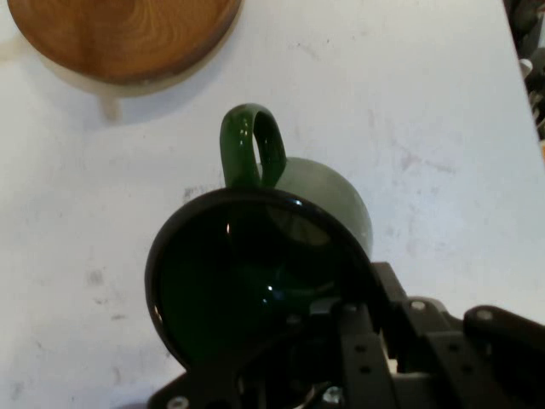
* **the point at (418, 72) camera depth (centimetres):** 28.6
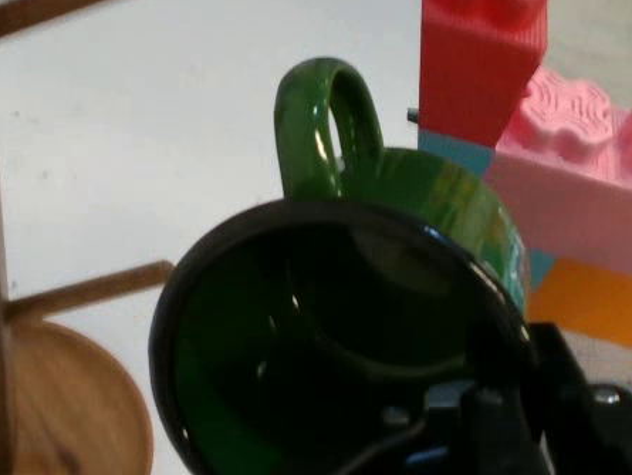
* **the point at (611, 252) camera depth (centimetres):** 113.5
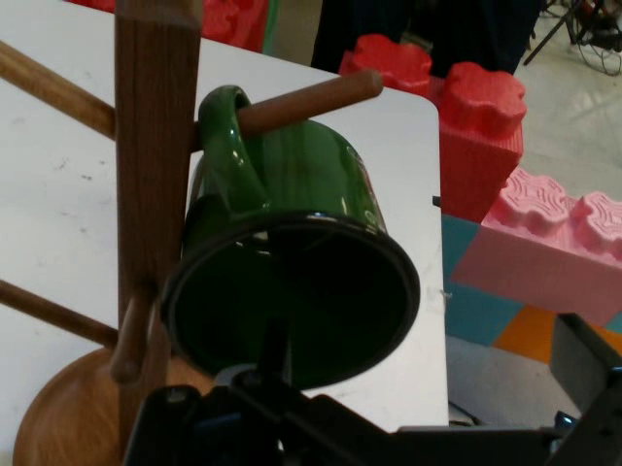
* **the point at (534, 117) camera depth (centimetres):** 193.6
